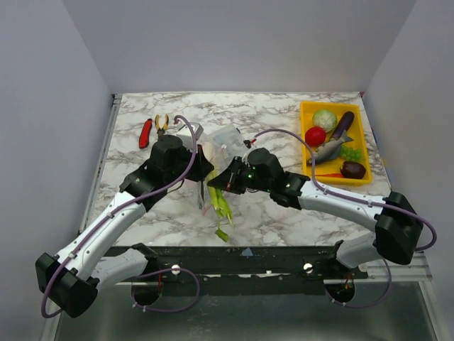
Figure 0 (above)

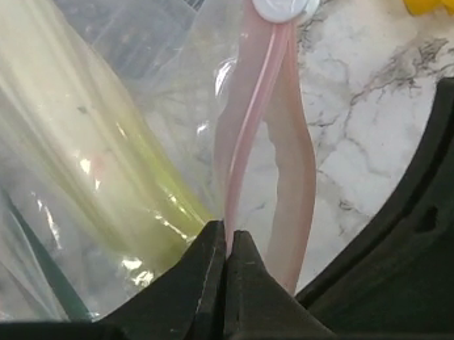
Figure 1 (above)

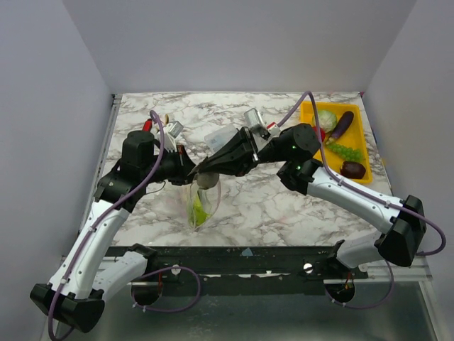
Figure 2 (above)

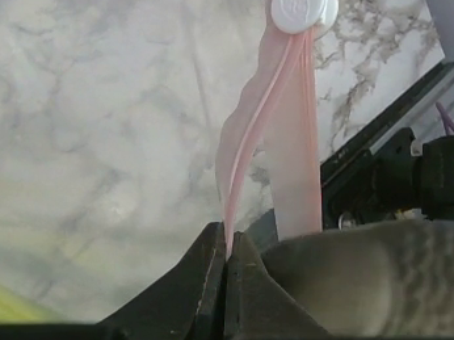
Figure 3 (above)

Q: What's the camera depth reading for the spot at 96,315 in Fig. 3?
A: About 40.1 cm
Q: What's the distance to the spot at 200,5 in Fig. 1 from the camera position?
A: About 38.2 cm
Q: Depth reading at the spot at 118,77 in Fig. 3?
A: About 43.0 cm
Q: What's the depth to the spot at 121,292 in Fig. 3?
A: About 41.6 cm
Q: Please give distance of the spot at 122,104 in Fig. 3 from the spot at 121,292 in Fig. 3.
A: About 15.3 cm
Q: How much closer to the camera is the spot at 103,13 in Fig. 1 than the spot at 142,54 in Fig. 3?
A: 8.2 cm
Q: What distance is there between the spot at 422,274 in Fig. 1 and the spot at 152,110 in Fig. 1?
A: About 26.3 cm
